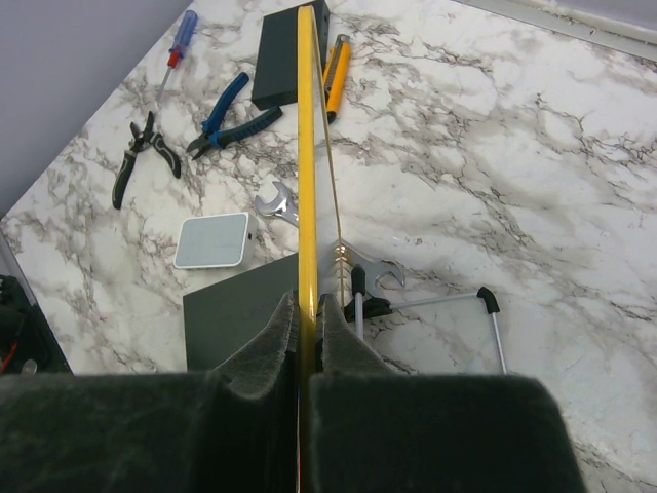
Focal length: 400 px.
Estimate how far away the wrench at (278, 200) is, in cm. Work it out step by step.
Physical size ≈ 4.3 cm
Edges: (274, 216), (284, 185)
Apparent size = √((284 − 274)² + (216 − 185)²) = 33 px
Distance from the camera = focal length × physical size / apparent size = 400 × 4.3 / 33 = 52.1 cm
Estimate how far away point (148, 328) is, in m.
0.518
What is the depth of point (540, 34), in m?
0.456
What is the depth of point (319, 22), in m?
0.561
